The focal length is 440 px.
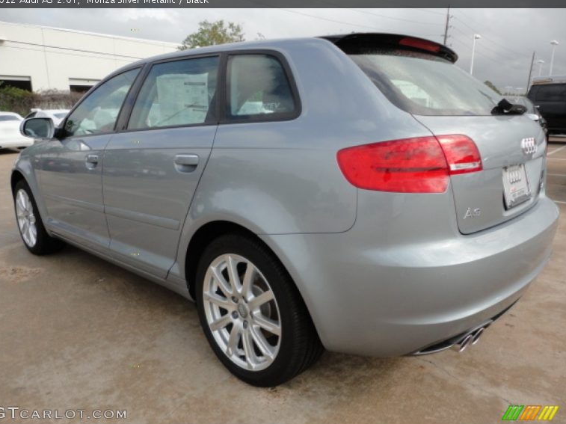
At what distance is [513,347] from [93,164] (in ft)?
9.36

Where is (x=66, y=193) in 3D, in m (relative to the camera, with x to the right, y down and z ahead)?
(-1.66, -0.14, 3.42)

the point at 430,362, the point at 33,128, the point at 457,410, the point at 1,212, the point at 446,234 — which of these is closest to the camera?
the point at 446,234

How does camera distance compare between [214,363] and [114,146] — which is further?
[114,146]

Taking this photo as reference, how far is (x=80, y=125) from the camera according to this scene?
11.2ft

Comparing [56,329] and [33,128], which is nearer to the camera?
[56,329]

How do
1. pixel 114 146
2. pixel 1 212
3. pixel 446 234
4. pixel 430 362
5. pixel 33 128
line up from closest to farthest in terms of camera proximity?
pixel 446 234
pixel 430 362
pixel 114 146
pixel 33 128
pixel 1 212

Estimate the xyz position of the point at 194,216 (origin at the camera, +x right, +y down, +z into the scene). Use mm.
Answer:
(-447, 23, 2249)

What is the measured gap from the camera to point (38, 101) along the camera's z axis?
2844cm

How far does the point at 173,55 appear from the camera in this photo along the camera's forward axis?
2767 mm

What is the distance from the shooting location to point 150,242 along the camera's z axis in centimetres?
265

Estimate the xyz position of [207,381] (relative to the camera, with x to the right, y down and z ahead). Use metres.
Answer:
(-0.38, 0.86, 2.25)

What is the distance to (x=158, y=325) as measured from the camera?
2831mm

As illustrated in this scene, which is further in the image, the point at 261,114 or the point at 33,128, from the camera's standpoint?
the point at 33,128

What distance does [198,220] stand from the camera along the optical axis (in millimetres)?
2226

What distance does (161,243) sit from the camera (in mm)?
2561

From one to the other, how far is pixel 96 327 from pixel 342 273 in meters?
1.85

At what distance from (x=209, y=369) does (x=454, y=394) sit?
1.23 meters

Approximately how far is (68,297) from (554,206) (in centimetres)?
323

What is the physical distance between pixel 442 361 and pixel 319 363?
659 millimetres

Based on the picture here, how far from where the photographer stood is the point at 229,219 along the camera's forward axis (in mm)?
2043

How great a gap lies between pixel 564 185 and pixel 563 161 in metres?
3.64

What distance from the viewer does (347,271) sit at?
5.61 ft
